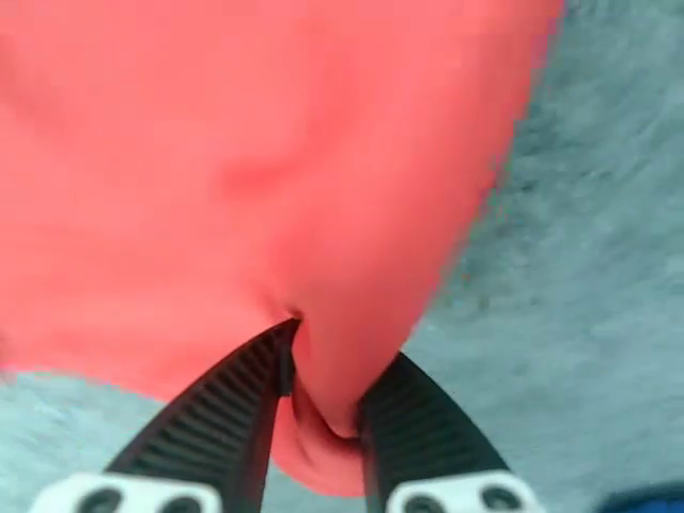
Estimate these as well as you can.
distance camera the red shirt near (268, 172) 13.4 cm.
Quick one: the point at (657, 250) nearer the lens than the point at (113, 375)? Yes.
Any idea how far the point at (6, 461) is from the red shirt near (268, 172)? 19.2 cm.
Depth ordering question: the point at (562, 336) in front of the point at (6, 461) relative to the camera? Yes.
Determine the additional camera distance of the point at (563, 255) over the point at (390, 374). 3.7 cm.
Is the point at (580, 221) less than 7.1 cm out from the lens? No.
From the point at (390, 374), how far is the point at (562, 336)? 8.1 cm.
